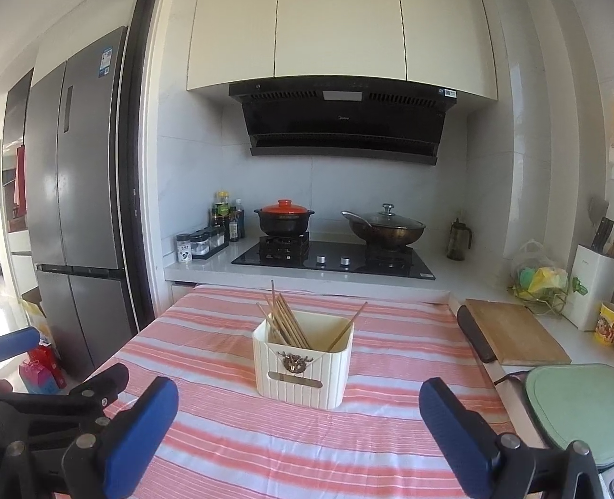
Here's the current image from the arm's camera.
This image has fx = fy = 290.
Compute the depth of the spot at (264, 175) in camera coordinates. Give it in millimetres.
Approximately 1471 millimetres.
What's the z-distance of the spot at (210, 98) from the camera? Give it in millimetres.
Approximately 1212 millimetres.
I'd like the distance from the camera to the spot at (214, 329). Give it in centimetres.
Approximately 70.3 centimetres.
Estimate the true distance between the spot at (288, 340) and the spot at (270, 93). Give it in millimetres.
Approximately 971 millimetres.
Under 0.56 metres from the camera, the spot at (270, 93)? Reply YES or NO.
NO.
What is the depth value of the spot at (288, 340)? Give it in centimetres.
Approximately 52.6 centimetres.
